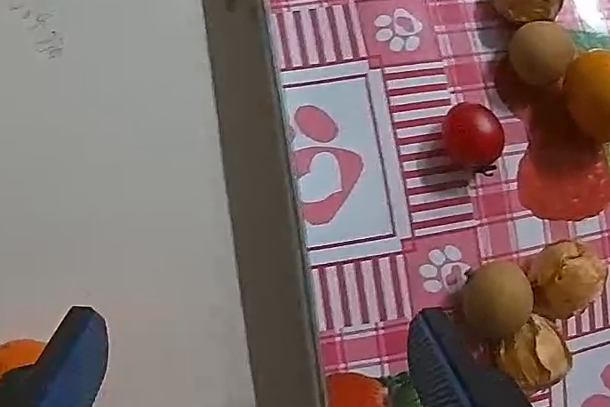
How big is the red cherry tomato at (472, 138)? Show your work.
Real size ≈ 2.4 cm
Edge pixels: (472, 103), (472, 169)
Size in pixels = 169 − 103 = 66 px
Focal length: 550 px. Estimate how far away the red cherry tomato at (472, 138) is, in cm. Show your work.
Distance from the camera = focal length × real size / size in pixels = 550 × 2.4 / 66 = 20.0 cm
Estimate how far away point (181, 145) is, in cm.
20.3
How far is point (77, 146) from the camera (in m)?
0.204
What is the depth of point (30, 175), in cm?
20.4
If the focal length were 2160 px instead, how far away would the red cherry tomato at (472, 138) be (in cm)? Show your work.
Distance from the camera = focal length × real size / size in pixels = 2160 × 2.4 / 66 = 78.5 cm
